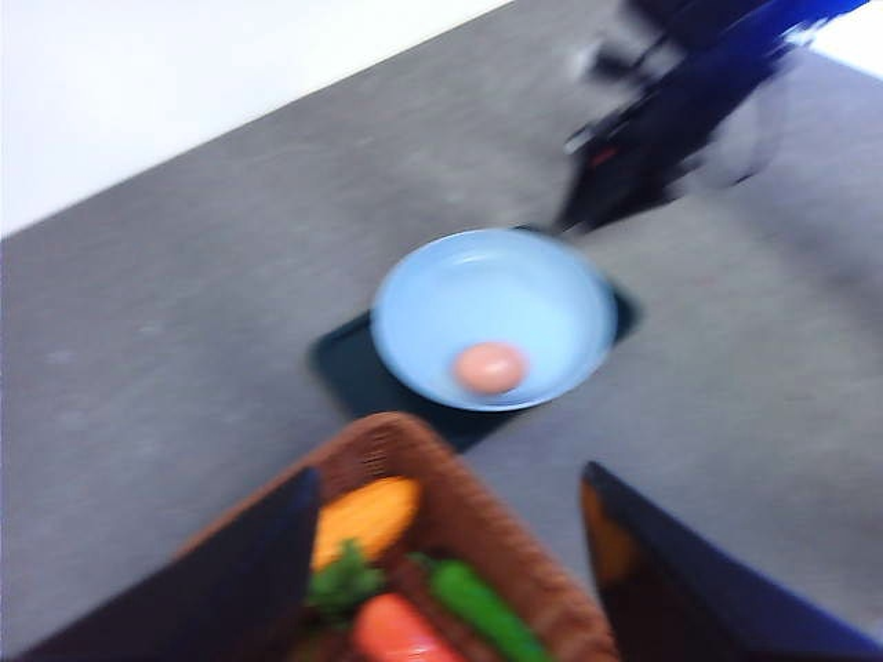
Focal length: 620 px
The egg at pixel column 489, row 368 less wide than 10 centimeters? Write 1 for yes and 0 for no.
1

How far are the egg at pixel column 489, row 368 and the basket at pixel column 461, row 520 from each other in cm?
14.0 centimeters.

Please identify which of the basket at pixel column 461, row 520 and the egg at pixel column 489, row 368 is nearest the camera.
The basket.

